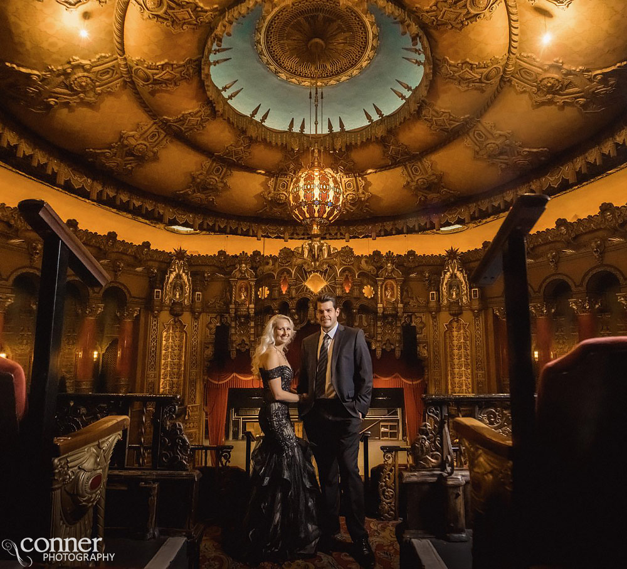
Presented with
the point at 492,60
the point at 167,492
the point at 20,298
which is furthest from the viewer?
the point at 20,298

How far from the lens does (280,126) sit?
8.39m

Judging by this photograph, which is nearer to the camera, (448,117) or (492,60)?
(492,60)

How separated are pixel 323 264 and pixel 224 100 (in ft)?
11.8

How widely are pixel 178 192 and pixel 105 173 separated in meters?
1.42

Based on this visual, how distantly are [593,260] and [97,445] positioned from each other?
7022 mm

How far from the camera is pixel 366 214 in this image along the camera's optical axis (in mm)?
9820

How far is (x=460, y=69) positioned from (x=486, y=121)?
1145 millimetres

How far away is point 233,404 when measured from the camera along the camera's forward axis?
31.5 feet

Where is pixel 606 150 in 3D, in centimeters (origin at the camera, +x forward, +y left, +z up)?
(628, -438, 200)

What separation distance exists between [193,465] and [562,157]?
8.44 metres

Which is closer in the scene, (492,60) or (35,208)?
(35,208)

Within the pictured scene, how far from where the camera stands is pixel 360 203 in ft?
30.9

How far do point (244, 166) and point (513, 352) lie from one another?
791 cm

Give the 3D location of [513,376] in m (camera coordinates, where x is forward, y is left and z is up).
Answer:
(1.53, -0.73, -0.34)

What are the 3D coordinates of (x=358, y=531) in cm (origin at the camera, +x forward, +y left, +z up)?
(296, -32, -174)

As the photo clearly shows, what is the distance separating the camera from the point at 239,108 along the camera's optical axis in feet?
25.6

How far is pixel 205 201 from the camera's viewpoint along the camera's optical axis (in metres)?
9.19

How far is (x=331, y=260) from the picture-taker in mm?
8719

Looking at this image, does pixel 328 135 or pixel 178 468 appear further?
pixel 328 135

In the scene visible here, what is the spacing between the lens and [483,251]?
832cm

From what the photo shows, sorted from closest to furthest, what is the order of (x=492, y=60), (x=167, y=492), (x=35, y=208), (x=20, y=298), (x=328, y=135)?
(x=35, y=208) → (x=167, y=492) → (x=492, y=60) → (x=20, y=298) → (x=328, y=135)

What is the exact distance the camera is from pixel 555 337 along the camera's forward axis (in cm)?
732
